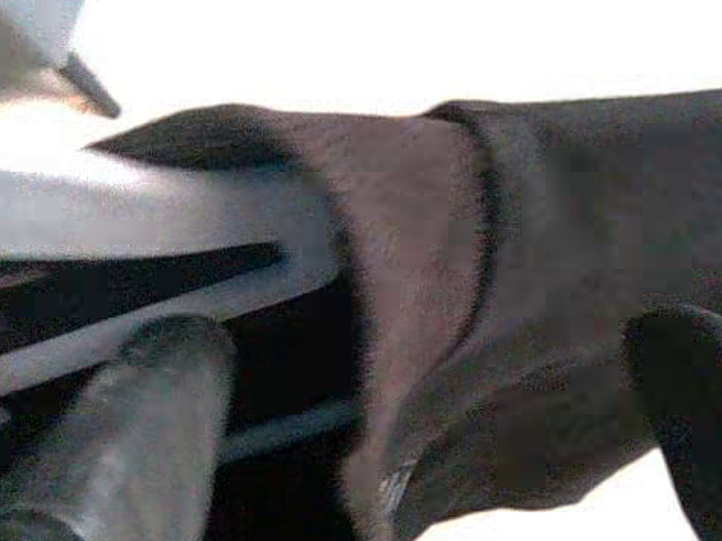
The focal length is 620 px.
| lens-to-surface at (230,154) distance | 3.7 in |
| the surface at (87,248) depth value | 3.6 in |
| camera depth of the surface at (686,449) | 3.2 in |
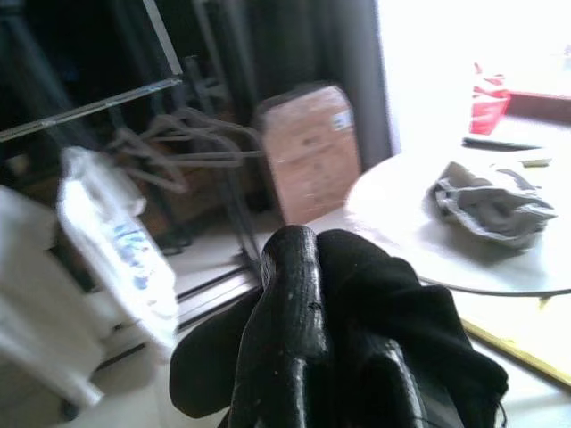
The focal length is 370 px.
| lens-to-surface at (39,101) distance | 33.1 in |
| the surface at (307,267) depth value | 3.1 in |
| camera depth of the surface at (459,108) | 44.1 in |
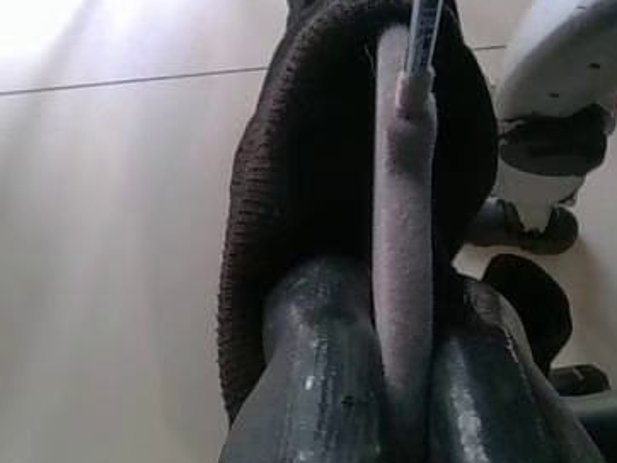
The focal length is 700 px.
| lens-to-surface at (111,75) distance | 34.8 in |
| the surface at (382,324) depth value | 2.8 in |
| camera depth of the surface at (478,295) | 3.1 in |
